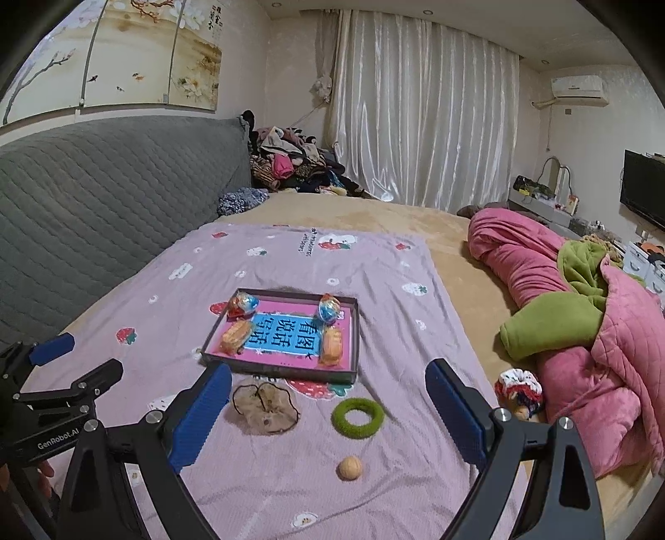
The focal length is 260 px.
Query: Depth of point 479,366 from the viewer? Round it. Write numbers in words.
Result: Forty-seven centimetres
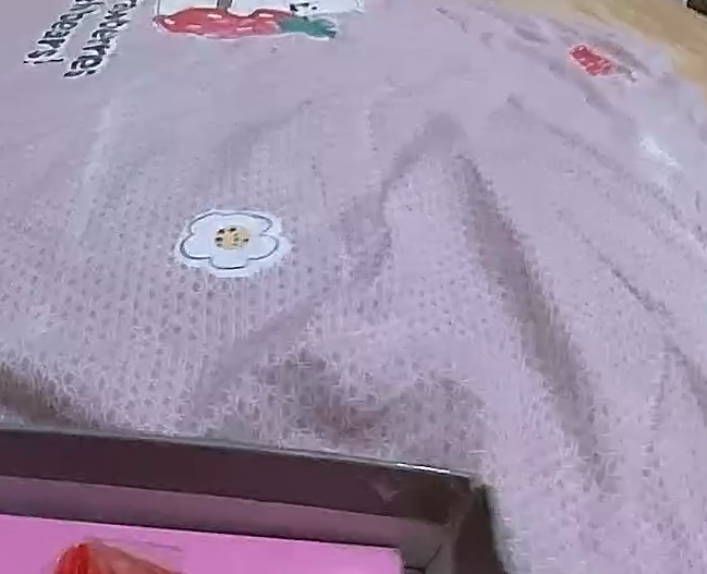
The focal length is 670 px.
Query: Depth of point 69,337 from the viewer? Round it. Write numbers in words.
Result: Eighteen centimetres
